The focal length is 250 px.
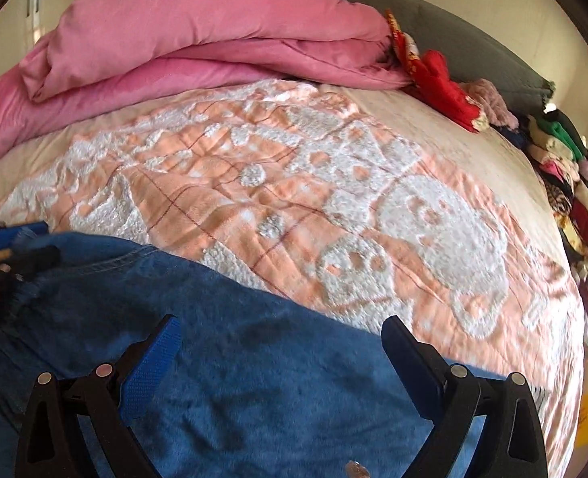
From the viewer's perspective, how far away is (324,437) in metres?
0.101

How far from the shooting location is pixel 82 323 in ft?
0.313

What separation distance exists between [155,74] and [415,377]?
46.9 cm

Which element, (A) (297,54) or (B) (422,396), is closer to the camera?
(B) (422,396)

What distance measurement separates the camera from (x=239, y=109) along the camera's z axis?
0.926 ft

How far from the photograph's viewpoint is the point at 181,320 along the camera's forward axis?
0.377 feet

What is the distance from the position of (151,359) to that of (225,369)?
48 mm

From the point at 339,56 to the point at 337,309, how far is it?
58.0 cm

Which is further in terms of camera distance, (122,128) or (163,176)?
(122,128)

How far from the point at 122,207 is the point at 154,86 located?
0.933 feet

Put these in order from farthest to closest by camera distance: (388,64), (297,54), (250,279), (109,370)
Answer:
(388,64) → (297,54) → (250,279) → (109,370)

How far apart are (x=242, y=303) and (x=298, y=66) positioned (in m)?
0.455

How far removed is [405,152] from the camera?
0.295m

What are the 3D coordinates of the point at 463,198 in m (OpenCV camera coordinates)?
(0.240, -0.060, 0.286)

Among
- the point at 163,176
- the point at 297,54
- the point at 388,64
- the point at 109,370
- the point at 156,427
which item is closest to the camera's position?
the point at 109,370

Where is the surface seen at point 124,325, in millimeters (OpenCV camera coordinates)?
(-89, 45, 102)

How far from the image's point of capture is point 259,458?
88 millimetres

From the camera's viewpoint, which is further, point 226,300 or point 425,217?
point 425,217

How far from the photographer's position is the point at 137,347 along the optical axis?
7.2 centimetres

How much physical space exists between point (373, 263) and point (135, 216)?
0.187 meters

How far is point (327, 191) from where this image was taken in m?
0.219

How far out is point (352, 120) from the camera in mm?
299

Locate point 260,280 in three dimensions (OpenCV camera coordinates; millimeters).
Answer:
(-21, 26, 155)
